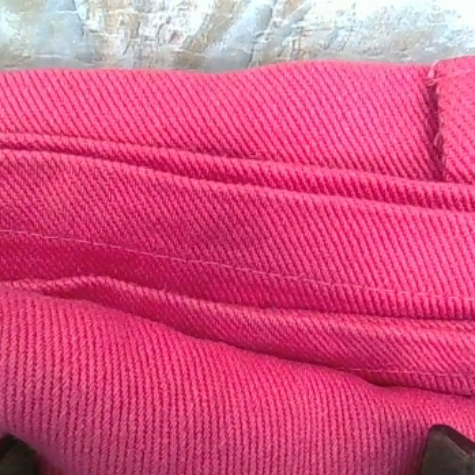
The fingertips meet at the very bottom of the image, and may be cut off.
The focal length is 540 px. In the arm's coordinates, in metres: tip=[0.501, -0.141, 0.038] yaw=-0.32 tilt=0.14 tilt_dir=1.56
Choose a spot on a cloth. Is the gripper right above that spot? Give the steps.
Cloth: at (219, 289)
Where the gripper would land: (228, 458)
Error right in the picture ≈ -0.001 m
Error up in the picture ≈ 0.029 m
Picture right, in the arm's axes = (cos(yaw), sin(yaw)) = (cos(-0.32), sin(-0.32)) = (0.949, -0.315)
Picture up, in the arm's axes = (-sin(yaw), cos(yaw)) = (0.315, 0.949)
Move = error right · picture right + error up · picture up = -0.001 · (0.949, -0.315) + 0.029 · (0.315, 0.949) = (0.008, 0.028) m
Goal = tip + move = (0.501, -0.141) + (0.008, 0.028) = (0.509, -0.113) m
Distance to move = √(0.008² + 0.028²) = 0.029 m
Lined up (within 0.02 m)? 0.029 ≥ 0.02, so no
